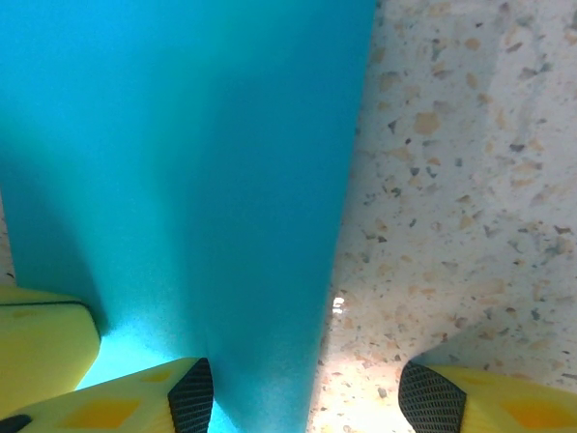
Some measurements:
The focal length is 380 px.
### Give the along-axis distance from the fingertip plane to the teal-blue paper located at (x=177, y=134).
1.3 cm

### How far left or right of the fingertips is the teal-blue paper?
3.0 cm left

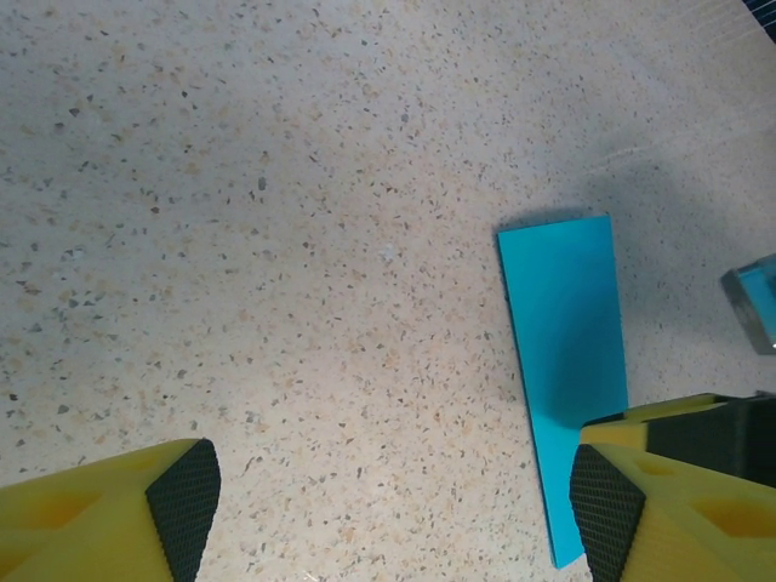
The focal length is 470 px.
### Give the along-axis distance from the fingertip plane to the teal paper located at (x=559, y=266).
19.1 cm

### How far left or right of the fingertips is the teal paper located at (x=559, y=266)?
9.7 cm right

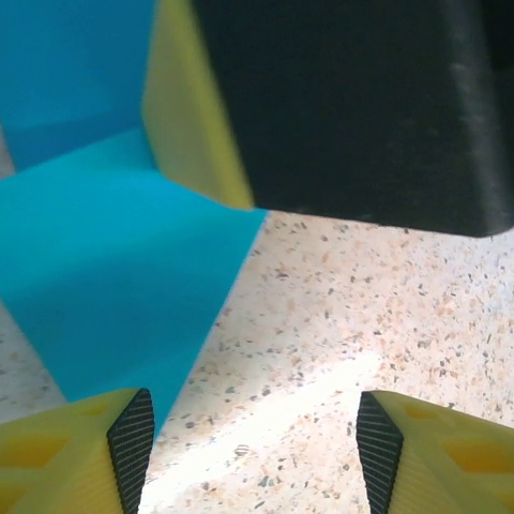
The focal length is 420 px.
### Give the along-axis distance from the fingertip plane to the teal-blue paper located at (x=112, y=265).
2.1 cm

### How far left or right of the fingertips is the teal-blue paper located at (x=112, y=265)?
3.5 cm left

